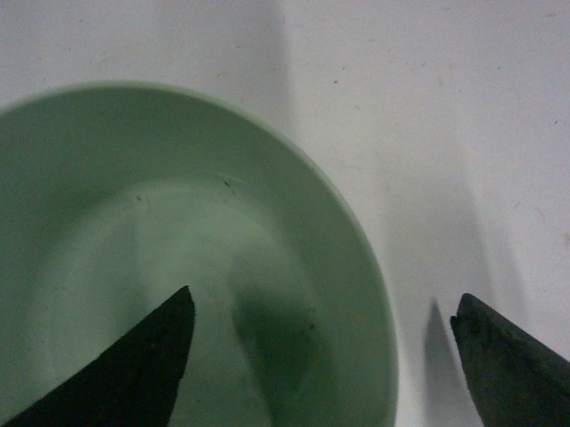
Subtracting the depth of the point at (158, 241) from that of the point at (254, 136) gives -3 centimetres.
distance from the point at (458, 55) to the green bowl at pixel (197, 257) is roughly 12 centimetres
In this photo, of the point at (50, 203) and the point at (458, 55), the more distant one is the point at (458, 55).
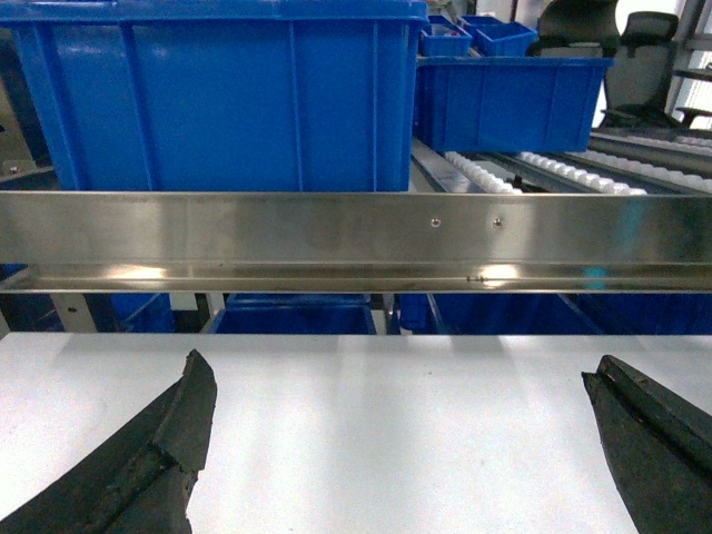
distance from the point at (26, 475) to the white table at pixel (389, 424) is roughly 31 centimetres
